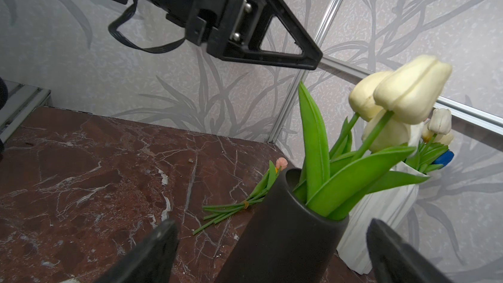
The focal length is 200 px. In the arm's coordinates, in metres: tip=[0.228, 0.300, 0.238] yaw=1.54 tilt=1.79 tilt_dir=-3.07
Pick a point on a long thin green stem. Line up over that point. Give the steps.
Long thin green stem: pixel (378, 128)
Spot straight below the gripper: below the image
Error right in the image ≈ 0.068 m
Error up in the image ≈ 0.069 m
Image right, in the arm's axes = (cos(yaw), sin(yaw)) = (cos(1.54), sin(1.54)) = (0.031, 1.000)
Image up, in the arm's axes = (-sin(yaw), cos(yaw)) = (-1.000, 0.031)
Move = error right × image right + error up × image up = 0.068 × (0.031, 1.000) + 0.069 × (-1.000, 0.031) = (-0.067, 0.070) m
Goal = tip + move = (0.228, 0.300) + (-0.067, 0.070) = (0.161, 0.370) m
Distance to move = √((-0.067)² + 0.070²) = 0.097 m
Lined up before moving (within 0.02 m)? 0.097 ≥ 0.02, so no
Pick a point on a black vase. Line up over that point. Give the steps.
Black vase: pixel (282, 253)
Spot straight below the gripper: below the image
Error right in the image ≈ 0.041 m
Error up in the image ≈ 0.058 m
Image right, in the arm's axes = (cos(yaw), sin(yaw)) = (cos(1.54), sin(1.54)) = (0.031, 1.000)
Image up, in the arm's axes = (-sin(yaw), cos(yaw)) = (-1.000, 0.031)
Move = error right × image right + error up × image up = 0.041 × (0.031, 1.000) + 0.058 × (-1.000, 0.031) = (-0.057, 0.043) m
Goal = tip + move = (0.228, 0.300) + (-0.057, 0.043) = (0.171, 0.343) m
Distance to move = √((-0.057)² + 0.043²) = 0.071 m
Lined up before moving (within 0.02 m)? 0.071 ≥ 0.02, so no
